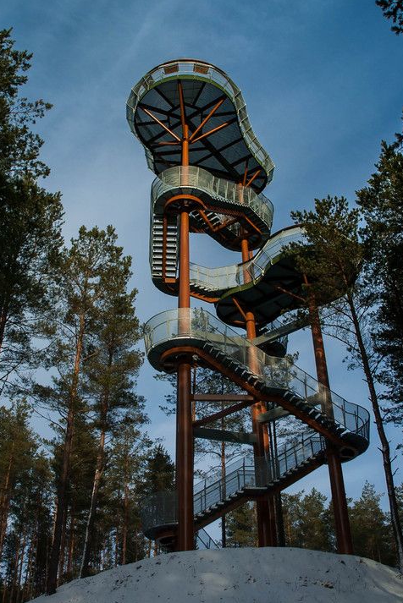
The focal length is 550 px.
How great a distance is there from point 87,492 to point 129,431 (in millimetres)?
5891

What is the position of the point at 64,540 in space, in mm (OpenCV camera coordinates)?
(-10128, 17746, 40902)

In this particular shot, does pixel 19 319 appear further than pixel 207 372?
No

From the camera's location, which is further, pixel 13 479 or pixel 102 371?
pixel 13 479

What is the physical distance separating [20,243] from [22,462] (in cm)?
2310

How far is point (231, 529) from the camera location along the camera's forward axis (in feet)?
149

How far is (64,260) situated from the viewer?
72.7 ft

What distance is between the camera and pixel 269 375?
20888 mm

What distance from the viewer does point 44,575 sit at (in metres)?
43.0

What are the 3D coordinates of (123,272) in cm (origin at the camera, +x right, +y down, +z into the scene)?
(-355, -131, 2474)

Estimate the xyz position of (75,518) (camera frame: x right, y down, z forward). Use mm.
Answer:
(-8723, 15035, 38271)

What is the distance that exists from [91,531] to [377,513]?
30.8 metres

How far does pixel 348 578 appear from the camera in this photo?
1447cm

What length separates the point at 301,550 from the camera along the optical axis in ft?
51.7

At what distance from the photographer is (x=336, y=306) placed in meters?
17.8

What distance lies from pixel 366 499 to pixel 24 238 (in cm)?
4156

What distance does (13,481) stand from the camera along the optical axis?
36.9 m

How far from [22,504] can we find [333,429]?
28.3 metres

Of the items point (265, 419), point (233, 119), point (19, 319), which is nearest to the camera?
point (19, 319)

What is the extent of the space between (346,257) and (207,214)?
11.7 metres

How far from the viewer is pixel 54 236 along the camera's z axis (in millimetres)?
18903

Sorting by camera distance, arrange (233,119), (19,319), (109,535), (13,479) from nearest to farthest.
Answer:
(19,319) → (233,119) → (13,479) → (109,535)

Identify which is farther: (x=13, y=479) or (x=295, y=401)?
(x=13, y=479)
